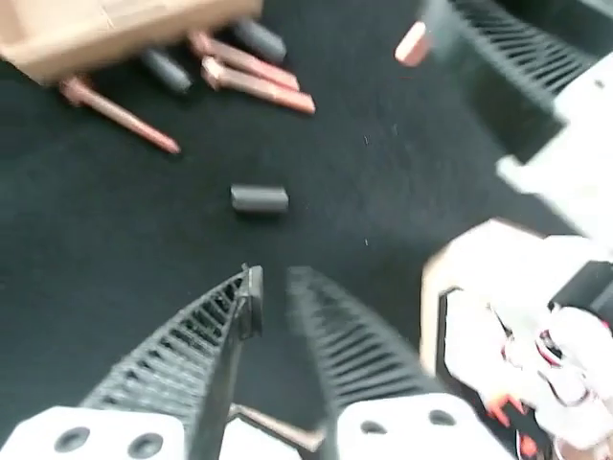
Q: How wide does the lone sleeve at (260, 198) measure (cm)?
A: Approximately 1.8 centimeters.
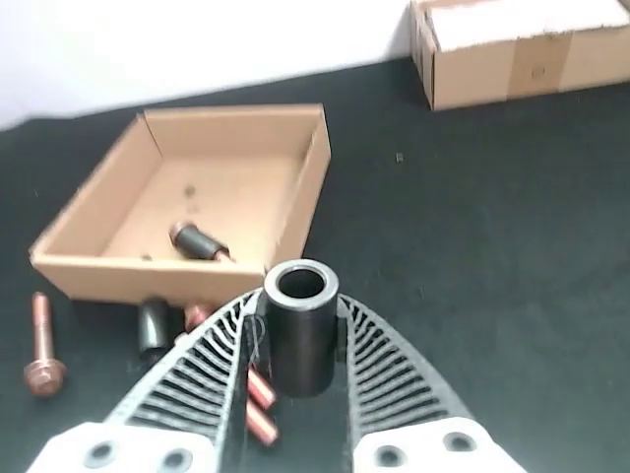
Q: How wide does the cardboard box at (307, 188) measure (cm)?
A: Approximately 16.9 centimeters.
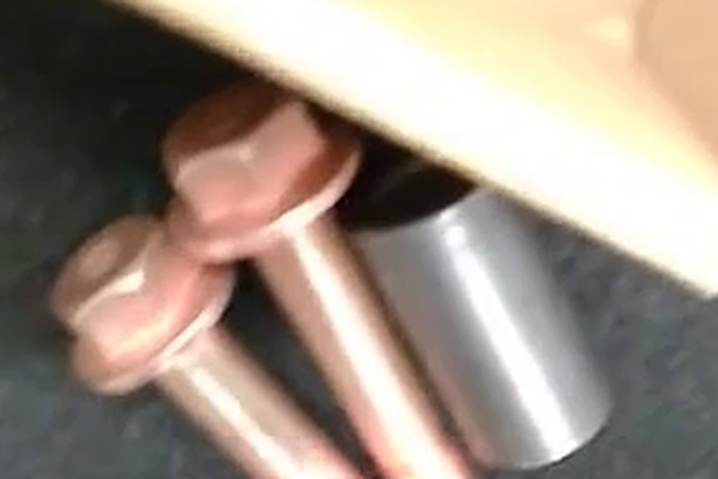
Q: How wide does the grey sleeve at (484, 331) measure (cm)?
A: Approximately 1.6 centimeters.
